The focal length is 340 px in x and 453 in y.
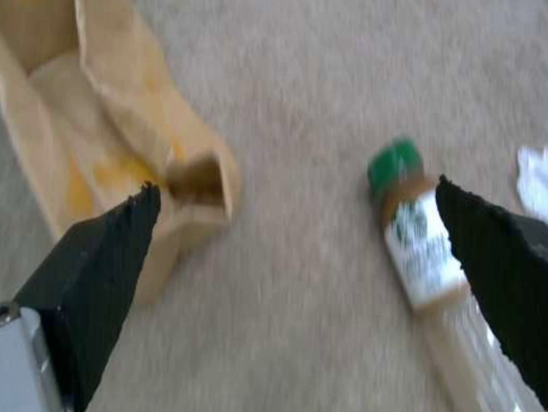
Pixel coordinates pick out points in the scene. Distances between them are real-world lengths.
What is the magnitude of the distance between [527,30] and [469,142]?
216mm

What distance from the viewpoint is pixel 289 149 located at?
25.8 centimetres

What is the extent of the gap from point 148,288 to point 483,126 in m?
0.33

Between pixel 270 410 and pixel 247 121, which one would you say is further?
pixel 247 121

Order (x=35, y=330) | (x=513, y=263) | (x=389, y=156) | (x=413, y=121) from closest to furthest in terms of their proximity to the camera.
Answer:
(x=35, y=330), (x=513, y=263), (x=389, y=156), (x=413, y=121)

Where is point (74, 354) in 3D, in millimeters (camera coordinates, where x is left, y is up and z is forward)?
(42, -24, 72)

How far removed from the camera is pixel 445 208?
121 millimetres

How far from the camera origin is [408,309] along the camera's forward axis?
23.9cm

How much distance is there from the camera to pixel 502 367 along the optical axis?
0.22m

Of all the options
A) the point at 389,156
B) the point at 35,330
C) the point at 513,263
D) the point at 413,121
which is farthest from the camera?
the point at 413,121

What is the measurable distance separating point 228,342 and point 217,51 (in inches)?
6.67

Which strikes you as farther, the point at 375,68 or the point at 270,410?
the point at 375,68

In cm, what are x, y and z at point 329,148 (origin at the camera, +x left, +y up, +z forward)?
(-4.3, 3.4, 26.9)

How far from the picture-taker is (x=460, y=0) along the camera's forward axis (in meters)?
0.41

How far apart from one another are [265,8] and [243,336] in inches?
8.59

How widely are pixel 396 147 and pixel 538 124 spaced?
22.6 cm

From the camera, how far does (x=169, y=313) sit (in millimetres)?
194

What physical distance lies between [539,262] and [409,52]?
0.30 meters

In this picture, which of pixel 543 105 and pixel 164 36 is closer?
pixel 164 36

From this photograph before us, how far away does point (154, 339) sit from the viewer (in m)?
0.19

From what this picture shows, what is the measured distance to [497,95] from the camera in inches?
14.29

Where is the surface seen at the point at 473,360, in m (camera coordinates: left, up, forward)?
(-0.133, -0.077, 0.229)

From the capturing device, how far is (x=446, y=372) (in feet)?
0.76
